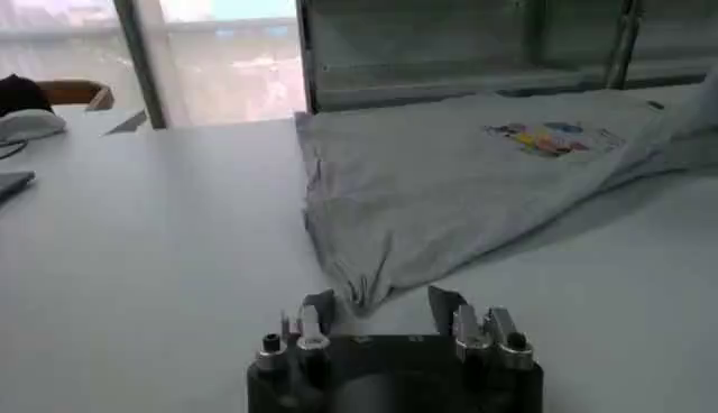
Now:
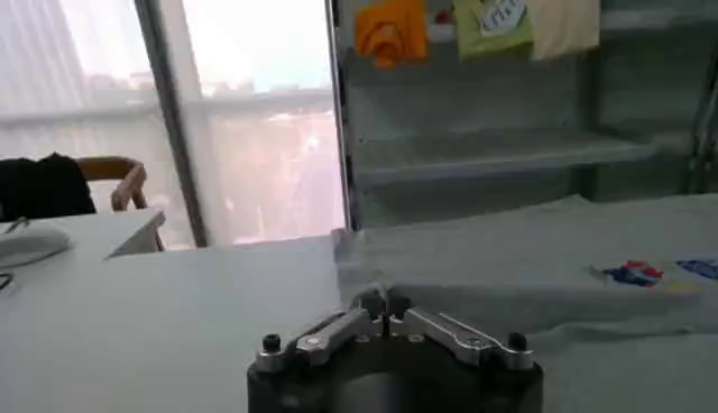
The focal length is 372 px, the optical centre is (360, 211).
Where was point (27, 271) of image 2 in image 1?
[34, 143]
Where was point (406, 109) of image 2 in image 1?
[367, 37]
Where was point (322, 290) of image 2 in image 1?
[286, 144]
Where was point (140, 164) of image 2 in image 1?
[106, 87]
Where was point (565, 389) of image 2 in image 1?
[442, 177]
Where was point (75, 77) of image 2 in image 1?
out of view
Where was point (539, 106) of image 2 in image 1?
[490, 39]
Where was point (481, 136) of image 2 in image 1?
[436, 65]
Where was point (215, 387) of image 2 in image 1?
[212, 185]
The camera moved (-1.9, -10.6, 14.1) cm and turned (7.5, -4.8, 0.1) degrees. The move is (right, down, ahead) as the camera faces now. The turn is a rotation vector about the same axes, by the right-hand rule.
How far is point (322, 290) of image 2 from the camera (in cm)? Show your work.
In image 1: (286, 144)
Lens distortion: small
Without the rotation = (286, 144) rotated by (-7.5, 4.8, -0.1) degrees = (319, 194)
Shift in y = 194 - 290 = -96 px
Pixels from centre = 194 - 211 = -17 px
Depth = (focal length × move down - pixels from centre × move ahead) / shift = (372 × (-10.6) - (-17) × 14.1) / (-96) = (-3943.2 - (-239.7)) / (-96) = -3703.5 / (-96) = 38.6 cm
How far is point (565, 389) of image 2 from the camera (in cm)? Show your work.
In image 1: (442, 177)
Lens distortion: small
Without the rotation = (442, 177) rotated by (-7.5, 4.8, -0.1) degrees = (475, 225)
Shift in y = 225 - 389 = -164 px
Pixels from centre = 225 - 211 = 14 px
Depth = (focal length × move down - pixels from centre × move ahead) / shift = (372 × (-10.6) - 14 × 14.1) / (-164) = (-3943.2 - 197.4) / (-164) = -4140.6 / (-164) = 25.2 cm
